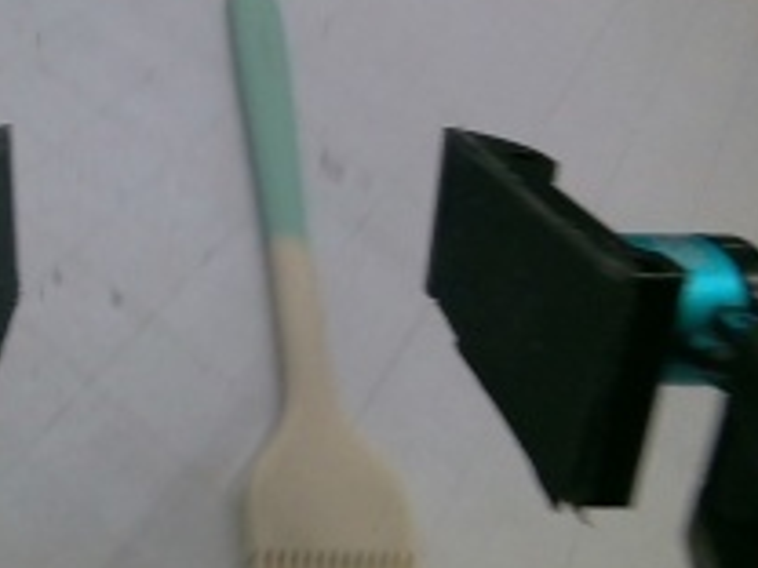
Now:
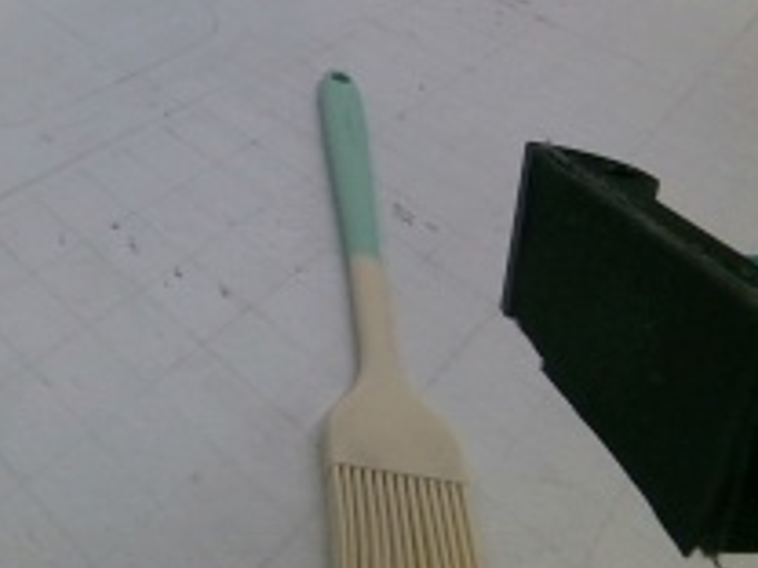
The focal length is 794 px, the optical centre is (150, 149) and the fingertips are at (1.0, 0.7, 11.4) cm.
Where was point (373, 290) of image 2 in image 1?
[298, 286]
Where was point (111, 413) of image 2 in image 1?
out of view
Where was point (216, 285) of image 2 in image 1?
[106, 290]
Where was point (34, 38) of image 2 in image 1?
out of view
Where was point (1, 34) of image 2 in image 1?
out of view
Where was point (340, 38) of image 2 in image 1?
out of view
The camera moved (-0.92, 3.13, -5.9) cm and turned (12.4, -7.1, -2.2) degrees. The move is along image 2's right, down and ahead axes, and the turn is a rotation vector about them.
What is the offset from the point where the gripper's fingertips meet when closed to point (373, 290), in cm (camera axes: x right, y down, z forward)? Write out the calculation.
In image 1: (298, 286)
Lens distortion: small
With the camera's turn undone = (298, 286) rotated by (-12.4, 7.1, 2.2) degrees = (407, 489)
Shift in y = 489 − 290 = 199 px
Pixels from centre = 489 − 149 = 340 px
Depth = (focal length × move down − pixels from centre × move ahead) / shift = (794 × 3.13 − 340 × (-5.9)) / 199 = (2485.22 − (-2006)) / 199 = 4491.22 / 199 = 22.6 cm
Right of the camera = (x − centre x) × depth / focal length = (373 − 150) × 22.6 / 794 = 6.3 cm
Down from the camera = (y − centre y) × depth / focal length = (290 − 149) × 22.6 / 794 = 4.0 cm
From the fingertips = (right, down, depth) − fingertips = (6.3, 4.0, 22.6) − (1.0, 0.7, 11.4) = (5.3, 3.3, 11.2) cm
Between the fingers? no
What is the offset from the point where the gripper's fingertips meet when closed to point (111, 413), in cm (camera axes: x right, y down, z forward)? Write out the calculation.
In image 1: out of view, so can't triangulate
Estimated depth ≈ 19.2 cm
Right of the camera = (x − centre x) × depth / focal length = (111 − 150) × 19.2 / 794 = -0.9 cm
Down from the camera = (y − centre y) × depth / focal length = (413 − 149) × 19.2 / 794 = 6.4 cm
From the fingertips = (right, down, depth) − fingertips = (-0.9, 6.4, 19.2) − (1.0, 0.7, 11.4) = (-1.9, 5.7, 7.8) cm
Between the fingers? no
